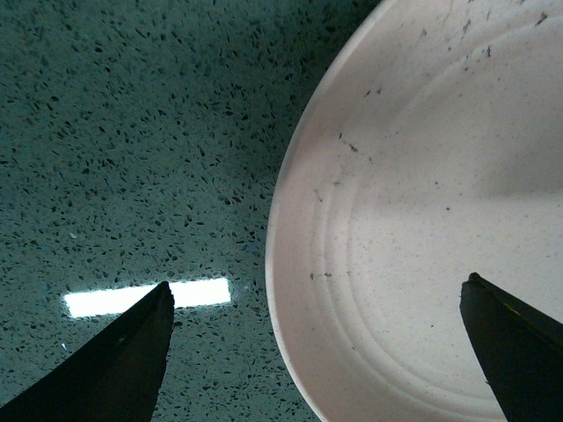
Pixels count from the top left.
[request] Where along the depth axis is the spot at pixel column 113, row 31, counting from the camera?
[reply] around 12.1 cm
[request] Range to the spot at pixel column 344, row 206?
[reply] around 13.0 cm
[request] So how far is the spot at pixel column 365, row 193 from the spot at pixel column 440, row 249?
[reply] around 3.9 cm
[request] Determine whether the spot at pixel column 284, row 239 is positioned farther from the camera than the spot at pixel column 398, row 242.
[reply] no
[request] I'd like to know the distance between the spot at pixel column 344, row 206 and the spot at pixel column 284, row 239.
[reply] around 2.9 cm
